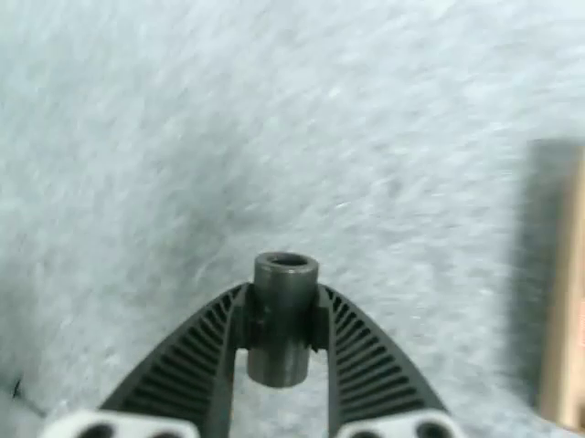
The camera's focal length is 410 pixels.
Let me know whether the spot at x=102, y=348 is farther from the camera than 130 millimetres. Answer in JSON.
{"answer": true}
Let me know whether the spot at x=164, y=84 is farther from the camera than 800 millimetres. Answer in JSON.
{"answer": false}
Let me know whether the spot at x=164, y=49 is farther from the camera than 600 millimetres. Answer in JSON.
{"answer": false}
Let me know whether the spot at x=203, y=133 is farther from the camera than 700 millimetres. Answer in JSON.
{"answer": false}
